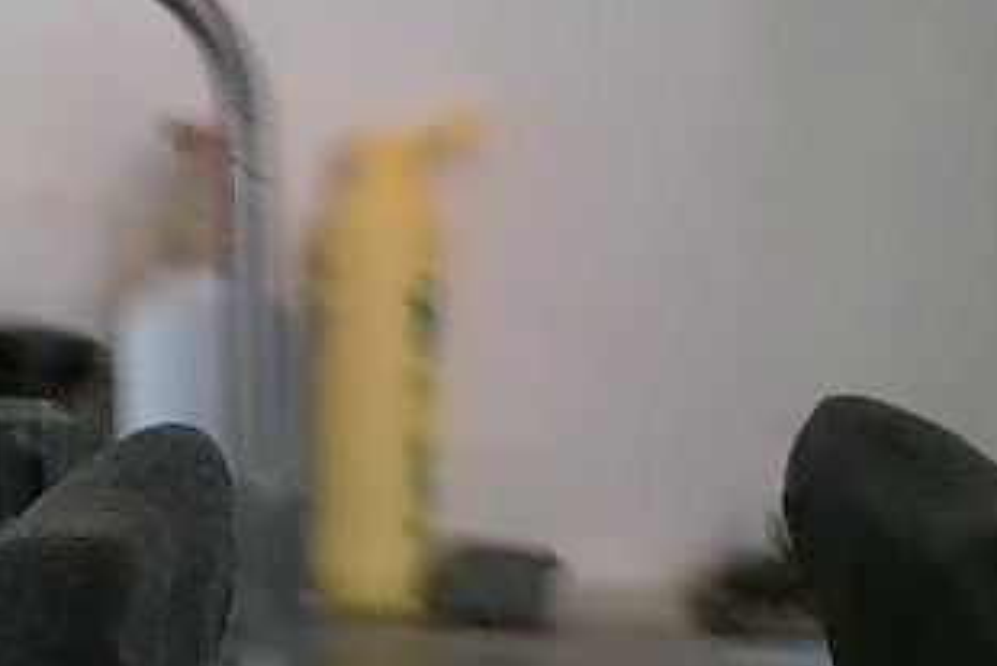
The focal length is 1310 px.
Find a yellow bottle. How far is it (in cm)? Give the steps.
Location: (377, 368)
Opposite edges: (346, 610), (399, 131)
Span in the image = sqrt((399 - 346)^2 + (610 - 131)^2) = 482 px
Real span ≈ 18.8 cm
Depth = focal length * real span / span in the image = 1310 * 18.8 / 482 = 51.1 cm
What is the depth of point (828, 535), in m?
0.094
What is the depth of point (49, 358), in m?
0.505
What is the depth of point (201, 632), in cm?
8.5
